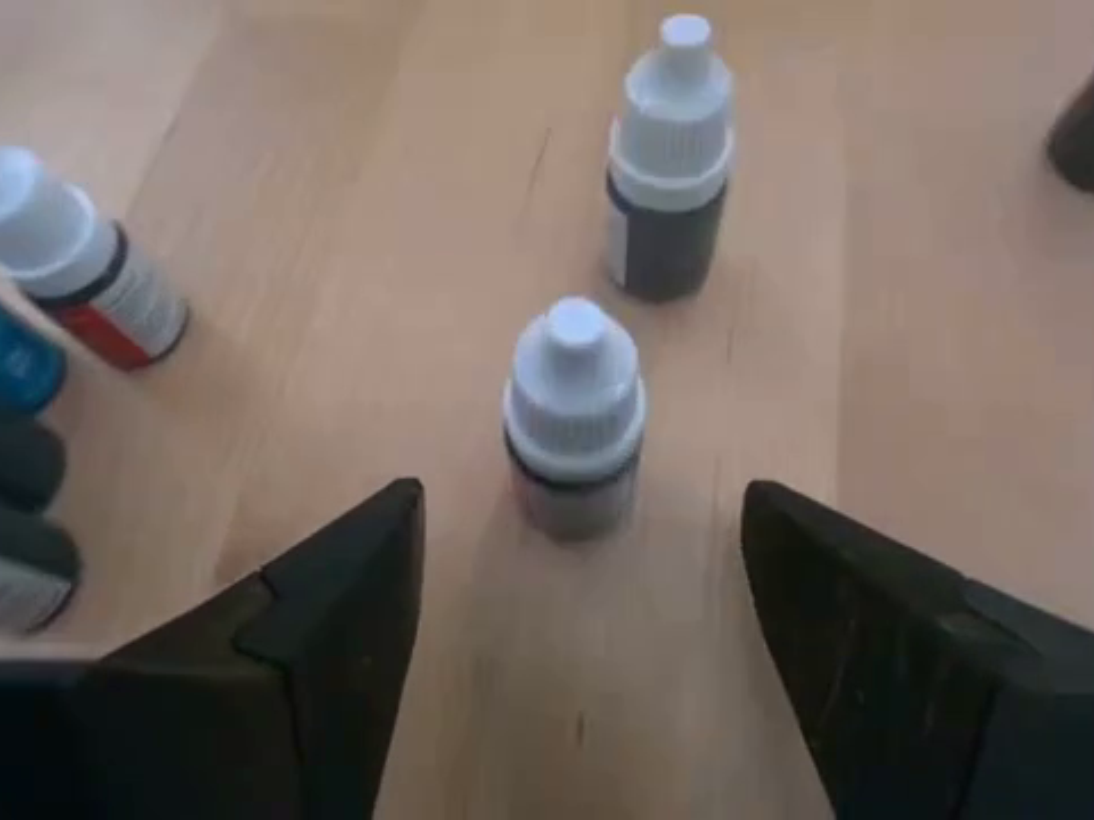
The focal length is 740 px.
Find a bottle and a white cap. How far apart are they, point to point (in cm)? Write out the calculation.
Bottle: pixel (69, 258), depth ≈ 10.7 cm
White cap: pixel (673, 140), depth ≈ 9.8 cm
Gap in the image plane ≈ 8.7 cm
Depth gap = 10.7 − 9.8 = 0.9 cm
Distance = √(gap in the image plane² + depth gap²) = √(8.7² + 0.9²) = 8.7 cm
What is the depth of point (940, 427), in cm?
11.3
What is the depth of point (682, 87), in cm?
9.5
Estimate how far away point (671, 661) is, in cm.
10.2
